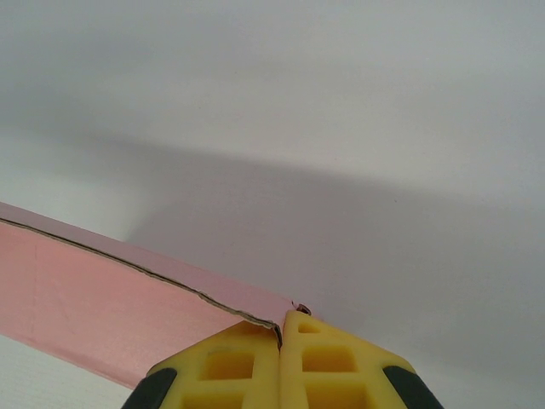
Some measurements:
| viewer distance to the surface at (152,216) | 24.4 centimetres. |
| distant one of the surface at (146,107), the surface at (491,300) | The surface at (146,107). |
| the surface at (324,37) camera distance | 28.8 centimetres. |
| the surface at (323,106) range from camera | 25.9 centimetres. |
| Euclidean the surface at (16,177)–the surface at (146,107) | 12.5 centimetres. |
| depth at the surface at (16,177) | 28.1 centimetres. |
